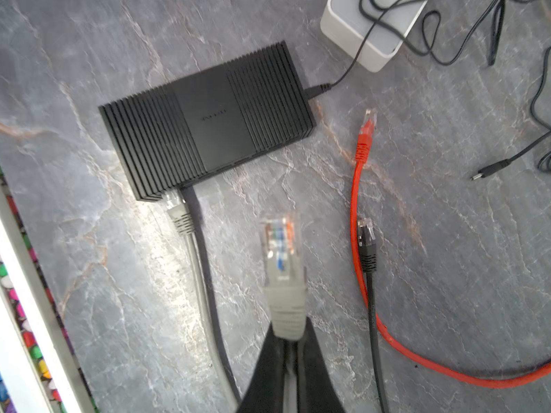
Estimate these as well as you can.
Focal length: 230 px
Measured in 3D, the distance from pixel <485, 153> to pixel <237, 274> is 25.9 cm.
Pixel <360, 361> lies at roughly 20.7 cm from the camera.
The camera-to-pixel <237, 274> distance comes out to 19.8 cm.
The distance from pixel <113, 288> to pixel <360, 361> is 21.4 cm.
